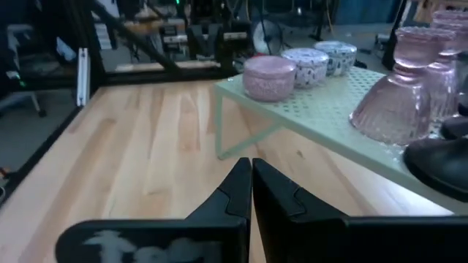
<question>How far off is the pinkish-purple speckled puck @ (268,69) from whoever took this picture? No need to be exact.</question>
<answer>Approximately 265 mm.</answer>
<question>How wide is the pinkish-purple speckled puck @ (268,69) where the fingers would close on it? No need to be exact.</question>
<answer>Approximately 59 mm.</answer>
